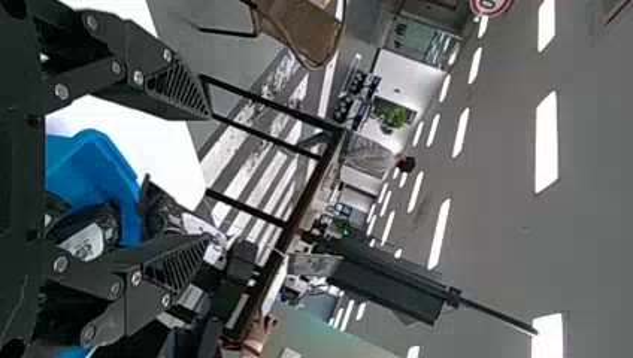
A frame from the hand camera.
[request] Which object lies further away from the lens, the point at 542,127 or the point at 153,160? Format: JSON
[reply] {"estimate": "point at 542,127"}
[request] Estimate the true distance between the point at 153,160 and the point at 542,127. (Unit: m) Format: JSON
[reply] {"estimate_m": 3.86}
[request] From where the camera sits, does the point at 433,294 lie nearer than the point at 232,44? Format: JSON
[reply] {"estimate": true}
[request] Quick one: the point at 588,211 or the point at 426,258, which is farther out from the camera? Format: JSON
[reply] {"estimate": "point at 426,258"}
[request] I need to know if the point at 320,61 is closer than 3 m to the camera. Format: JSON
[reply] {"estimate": true}
